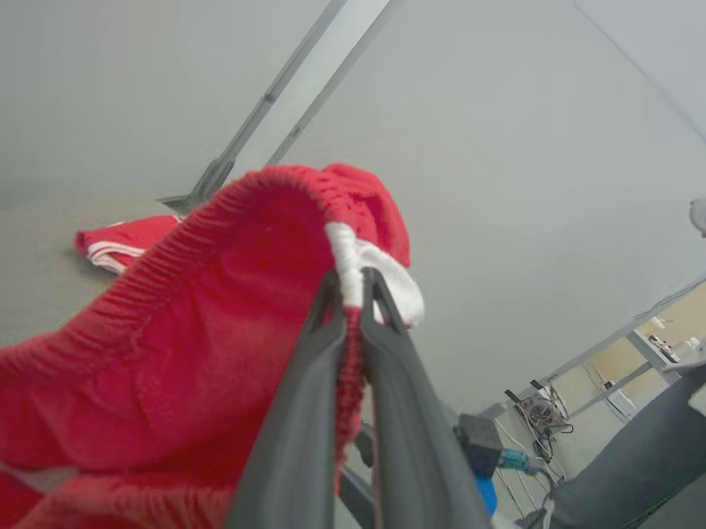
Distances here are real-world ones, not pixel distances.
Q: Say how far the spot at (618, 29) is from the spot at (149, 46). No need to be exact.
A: About 0.93m, straight-line.
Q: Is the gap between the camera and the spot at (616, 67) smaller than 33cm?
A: No
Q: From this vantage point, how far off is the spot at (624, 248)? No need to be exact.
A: 0.80m from the camera.
